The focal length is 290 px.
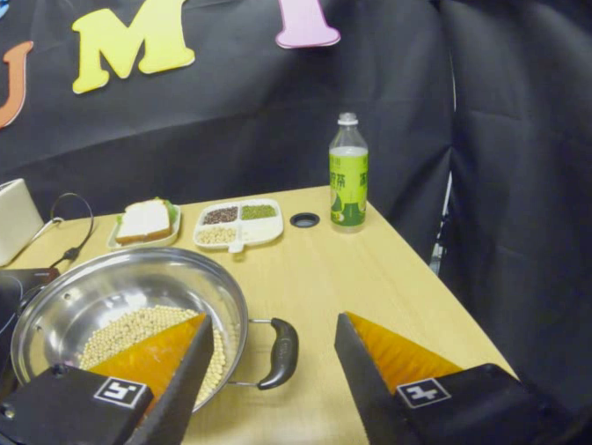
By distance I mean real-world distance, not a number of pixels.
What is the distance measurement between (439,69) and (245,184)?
685mm

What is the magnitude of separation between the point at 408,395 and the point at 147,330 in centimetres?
29.5

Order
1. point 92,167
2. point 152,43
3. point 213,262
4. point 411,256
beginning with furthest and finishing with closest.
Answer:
point 92,167 → point 152,43 → point 411,256 → point 213,262

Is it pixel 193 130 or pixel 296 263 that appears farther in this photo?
pixel 193 130

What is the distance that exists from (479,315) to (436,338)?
2.018 feet

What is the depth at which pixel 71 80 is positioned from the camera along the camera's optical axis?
1.653ft

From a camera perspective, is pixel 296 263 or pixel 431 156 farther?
pixel 431 156

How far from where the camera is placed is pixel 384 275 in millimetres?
362

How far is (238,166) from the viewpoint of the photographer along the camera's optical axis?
2.421 ft

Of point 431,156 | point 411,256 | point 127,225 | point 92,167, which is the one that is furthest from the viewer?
point 431,156

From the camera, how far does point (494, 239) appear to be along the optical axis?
2.025 ft

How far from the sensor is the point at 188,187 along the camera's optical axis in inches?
28.97

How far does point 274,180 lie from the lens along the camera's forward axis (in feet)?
2.542

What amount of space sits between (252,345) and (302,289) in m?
0.108

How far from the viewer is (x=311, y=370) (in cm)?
24.4

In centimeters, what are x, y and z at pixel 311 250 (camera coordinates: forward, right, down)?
(43.2, 2.5, 4.9)

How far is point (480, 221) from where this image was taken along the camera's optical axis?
66.9cm

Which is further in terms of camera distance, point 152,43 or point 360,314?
point 152,43

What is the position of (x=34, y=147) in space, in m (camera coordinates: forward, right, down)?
(0.538, -0.765, -0.244)

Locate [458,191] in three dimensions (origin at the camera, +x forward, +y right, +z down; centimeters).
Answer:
(75.2, 49.3, -9.9)

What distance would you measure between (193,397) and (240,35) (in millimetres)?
789

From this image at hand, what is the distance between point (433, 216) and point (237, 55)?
81.0cm

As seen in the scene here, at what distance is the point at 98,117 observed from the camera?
585 millimetres
